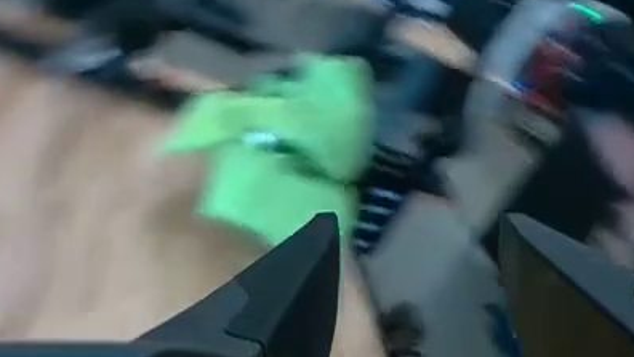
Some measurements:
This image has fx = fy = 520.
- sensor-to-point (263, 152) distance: 24.5 inches
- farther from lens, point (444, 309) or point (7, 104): Point (444, 309)
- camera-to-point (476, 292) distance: 99.3 inches
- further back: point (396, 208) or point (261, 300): Point (396, 208)
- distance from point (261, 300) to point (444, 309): 92.8 inches
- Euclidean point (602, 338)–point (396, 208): 40.0 inches
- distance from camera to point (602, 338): 2.5 inches
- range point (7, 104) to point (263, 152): 13.3 inches
